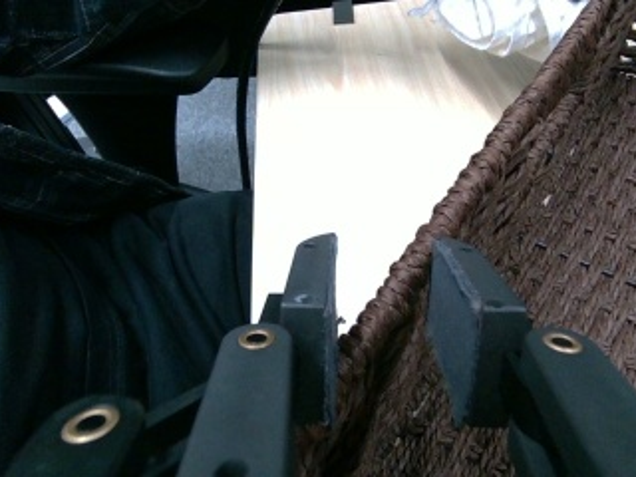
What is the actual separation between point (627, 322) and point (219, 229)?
286 mm

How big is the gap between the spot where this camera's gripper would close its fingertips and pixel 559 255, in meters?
0.155

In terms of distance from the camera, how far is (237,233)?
14.21 inches

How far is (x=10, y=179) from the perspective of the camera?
26.1 cm

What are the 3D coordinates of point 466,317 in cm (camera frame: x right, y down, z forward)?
(2.7, 1.4, 7.6)

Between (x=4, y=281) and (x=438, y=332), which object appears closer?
(x=438, y=332)

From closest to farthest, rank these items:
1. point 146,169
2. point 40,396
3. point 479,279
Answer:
point 479,279 → point 40,396 → point 146,169

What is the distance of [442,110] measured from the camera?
32.3 centimetres

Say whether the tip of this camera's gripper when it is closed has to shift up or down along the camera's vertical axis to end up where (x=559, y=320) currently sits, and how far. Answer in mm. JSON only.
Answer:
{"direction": "down", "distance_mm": 31}

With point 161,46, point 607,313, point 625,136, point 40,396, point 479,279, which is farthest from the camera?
point 161,46

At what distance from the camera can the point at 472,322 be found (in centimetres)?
7.4

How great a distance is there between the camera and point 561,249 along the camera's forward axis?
8.67 inches

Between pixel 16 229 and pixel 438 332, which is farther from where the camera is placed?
pixel 16 229

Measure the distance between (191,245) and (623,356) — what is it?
0.966 feet

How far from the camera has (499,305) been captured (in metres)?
0.072

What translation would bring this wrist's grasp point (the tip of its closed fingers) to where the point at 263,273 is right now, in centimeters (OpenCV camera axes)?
(-4.6, 1.2, 14.1)

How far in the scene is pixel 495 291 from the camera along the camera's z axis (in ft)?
0.251

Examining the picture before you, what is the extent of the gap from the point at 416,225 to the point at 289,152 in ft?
0.363

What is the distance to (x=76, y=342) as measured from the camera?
25.5 cm

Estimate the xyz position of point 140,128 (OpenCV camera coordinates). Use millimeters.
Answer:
(-165, -103, 410)

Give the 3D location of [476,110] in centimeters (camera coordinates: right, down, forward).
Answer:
(11.9, -9.7, 31.9)

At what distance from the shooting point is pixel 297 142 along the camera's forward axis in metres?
0.318

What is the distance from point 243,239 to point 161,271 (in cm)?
6.7

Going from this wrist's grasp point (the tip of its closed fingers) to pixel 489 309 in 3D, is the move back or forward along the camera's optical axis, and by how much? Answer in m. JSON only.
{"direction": "back", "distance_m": 0.041}

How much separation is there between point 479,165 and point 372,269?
11.2 cm

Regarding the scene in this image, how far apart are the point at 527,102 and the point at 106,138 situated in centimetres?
37.7

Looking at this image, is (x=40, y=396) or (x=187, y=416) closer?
(x=187, y=416)
